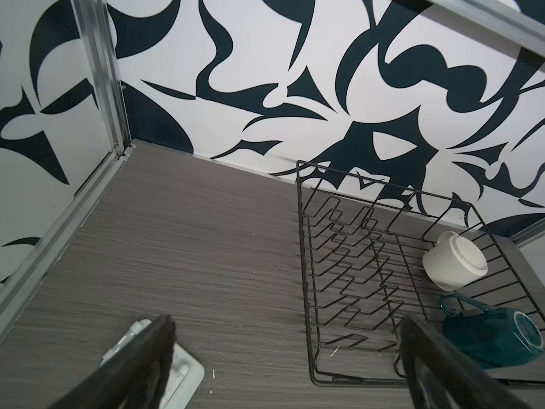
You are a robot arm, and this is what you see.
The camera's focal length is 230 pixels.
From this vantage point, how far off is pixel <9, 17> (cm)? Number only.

28.4

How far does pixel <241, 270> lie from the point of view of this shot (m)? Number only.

0.417

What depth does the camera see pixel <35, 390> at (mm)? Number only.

279

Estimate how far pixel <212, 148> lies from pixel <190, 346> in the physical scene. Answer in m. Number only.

0.389

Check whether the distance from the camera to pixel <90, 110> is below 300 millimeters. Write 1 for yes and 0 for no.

0

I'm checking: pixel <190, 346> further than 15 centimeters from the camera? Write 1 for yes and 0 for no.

1

